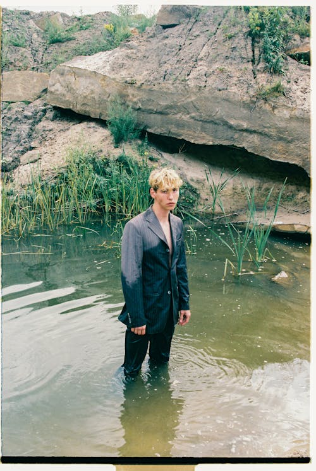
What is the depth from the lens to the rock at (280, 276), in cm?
530.5
